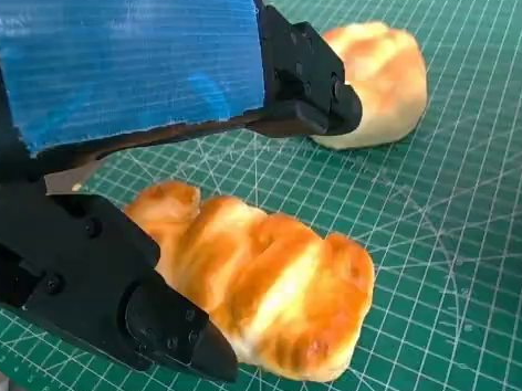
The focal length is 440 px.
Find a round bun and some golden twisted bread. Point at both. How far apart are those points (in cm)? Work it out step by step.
Round bun: at (384, 82), depth ≈ 22.3 cm
Golden twisted bread: at (261, 286), depth ≈ 14.7 cm
Offset across the image ≈ 10.8 cm
Depth offset = 22.3 − 14.7 = 7.6 cm
Straight-line distance = √(offset across the image² + depth offset²) = √(10.8² + 7.6²) = 13.2 cm
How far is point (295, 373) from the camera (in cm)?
14.2
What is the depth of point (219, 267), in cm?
15.5
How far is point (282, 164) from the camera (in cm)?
24.7
